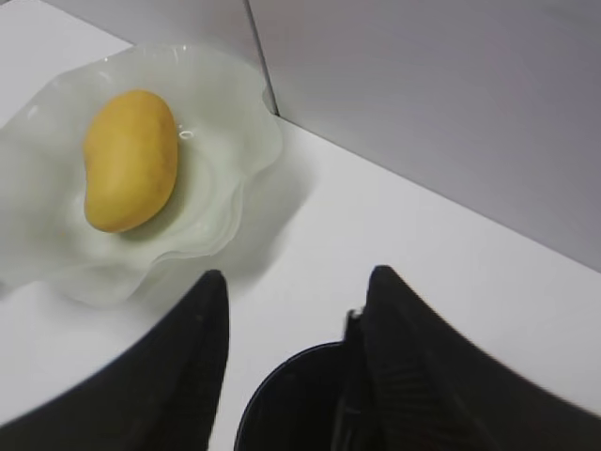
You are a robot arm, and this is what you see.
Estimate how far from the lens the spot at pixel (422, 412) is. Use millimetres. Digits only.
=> 76
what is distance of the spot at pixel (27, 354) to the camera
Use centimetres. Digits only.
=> 30
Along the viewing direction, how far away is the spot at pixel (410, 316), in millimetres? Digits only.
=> 92
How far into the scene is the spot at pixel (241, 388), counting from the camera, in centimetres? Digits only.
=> 26
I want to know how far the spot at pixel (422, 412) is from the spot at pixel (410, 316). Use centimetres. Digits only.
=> 2
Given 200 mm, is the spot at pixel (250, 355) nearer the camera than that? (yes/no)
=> no
